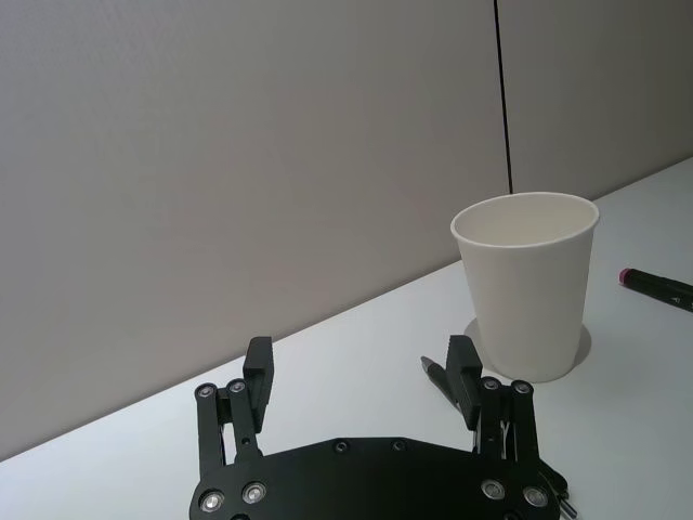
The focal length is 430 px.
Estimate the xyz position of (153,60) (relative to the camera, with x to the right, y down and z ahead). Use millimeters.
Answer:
(-140, -148, 308)

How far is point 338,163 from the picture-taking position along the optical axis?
1.278 ft

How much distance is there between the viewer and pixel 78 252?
32.8 cm

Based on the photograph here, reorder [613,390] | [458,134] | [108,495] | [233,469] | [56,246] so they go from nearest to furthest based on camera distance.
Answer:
[233,469] → [613,390] → [108,495] → [56,246] → [458,134]

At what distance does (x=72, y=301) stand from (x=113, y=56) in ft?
0.619

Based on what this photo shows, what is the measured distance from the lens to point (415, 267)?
46.1 centimetres

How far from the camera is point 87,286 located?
33.8cm

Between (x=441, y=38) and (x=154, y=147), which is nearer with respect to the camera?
(x=154, y=147)

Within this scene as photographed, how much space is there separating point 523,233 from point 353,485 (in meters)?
0.254

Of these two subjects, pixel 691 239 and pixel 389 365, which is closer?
pixel 389 365

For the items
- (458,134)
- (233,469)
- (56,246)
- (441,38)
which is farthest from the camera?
(458,134)

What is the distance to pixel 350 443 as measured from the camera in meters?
0.117

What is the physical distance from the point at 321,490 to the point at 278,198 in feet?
0.987

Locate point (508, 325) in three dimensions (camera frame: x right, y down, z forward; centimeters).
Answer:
(10.6, 4.1, 27.5)

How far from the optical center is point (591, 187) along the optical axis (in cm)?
53.4

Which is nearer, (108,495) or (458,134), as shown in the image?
(108,495)

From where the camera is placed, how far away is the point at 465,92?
0.418 metres

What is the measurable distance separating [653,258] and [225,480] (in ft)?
1.411

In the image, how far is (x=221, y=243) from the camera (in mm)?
371

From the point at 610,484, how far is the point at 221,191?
0.330 m

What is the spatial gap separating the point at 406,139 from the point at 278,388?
0.843 feet

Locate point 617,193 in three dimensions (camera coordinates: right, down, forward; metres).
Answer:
(0.344, -0.087, 0.532)

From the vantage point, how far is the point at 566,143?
1.617 ft
